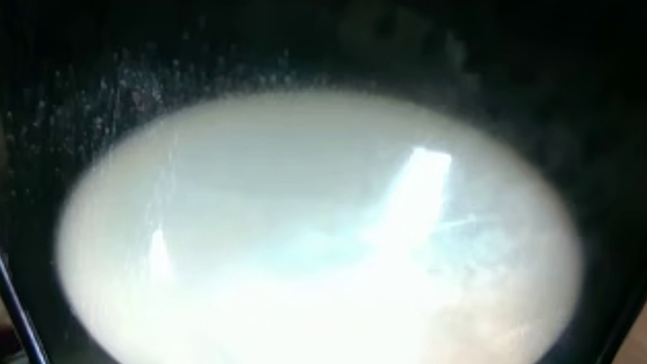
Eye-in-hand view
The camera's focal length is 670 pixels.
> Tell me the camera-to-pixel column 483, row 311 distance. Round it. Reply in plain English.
About 8 centimetres from the camera.
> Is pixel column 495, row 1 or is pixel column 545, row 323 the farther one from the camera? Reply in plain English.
Pixel column 545, row 323 is the more distant one.
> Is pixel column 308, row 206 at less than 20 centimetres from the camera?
yes
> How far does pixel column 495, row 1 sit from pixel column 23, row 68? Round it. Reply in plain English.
~4 centimetres
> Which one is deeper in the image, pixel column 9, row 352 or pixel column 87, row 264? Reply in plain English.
Pixel column 9, row 352 is the farther one.
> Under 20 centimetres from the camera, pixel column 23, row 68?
yes
